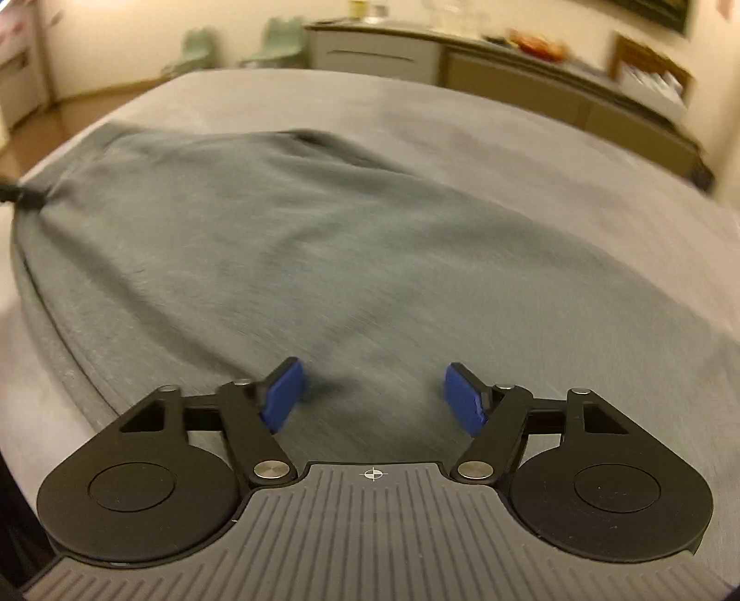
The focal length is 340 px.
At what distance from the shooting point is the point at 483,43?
1064mm

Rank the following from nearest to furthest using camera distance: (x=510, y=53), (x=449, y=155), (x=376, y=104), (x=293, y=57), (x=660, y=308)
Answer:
(x=660, y=308) → (x=449, y=155) → (x=376, y=104) → (x=510, y=53) → (x=293, y=57)

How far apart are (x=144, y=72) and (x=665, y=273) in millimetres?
3571

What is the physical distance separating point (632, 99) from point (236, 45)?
231.5cm

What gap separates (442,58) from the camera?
3.762 ft

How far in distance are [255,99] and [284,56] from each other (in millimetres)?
1403

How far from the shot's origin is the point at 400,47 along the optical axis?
3.866 feet

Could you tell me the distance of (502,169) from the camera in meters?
0.345

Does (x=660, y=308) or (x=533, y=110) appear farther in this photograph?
(x=533, y=110)

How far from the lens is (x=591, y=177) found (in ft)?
1.179

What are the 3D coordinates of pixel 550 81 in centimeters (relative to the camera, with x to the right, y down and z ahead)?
(65.9, -84.0, 101.1)

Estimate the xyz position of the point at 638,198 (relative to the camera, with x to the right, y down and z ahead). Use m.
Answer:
(0.342, -0.133, 0.345)

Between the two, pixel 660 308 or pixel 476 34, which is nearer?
pixel 660 308

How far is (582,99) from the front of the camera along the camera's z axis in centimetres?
99.8

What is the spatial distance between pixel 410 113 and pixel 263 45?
1.847 metres

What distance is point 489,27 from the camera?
1.200m

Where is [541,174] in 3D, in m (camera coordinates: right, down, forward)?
(0.187, -0.145, 0.348)

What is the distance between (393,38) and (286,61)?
0.674 metres

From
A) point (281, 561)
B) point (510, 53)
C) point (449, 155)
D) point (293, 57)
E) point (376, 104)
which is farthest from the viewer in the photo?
point (293, 57)

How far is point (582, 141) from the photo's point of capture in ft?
1.420

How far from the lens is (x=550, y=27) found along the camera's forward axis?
1.068 m

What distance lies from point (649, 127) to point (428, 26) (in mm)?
1092

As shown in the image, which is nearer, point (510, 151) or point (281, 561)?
point (281, 561)
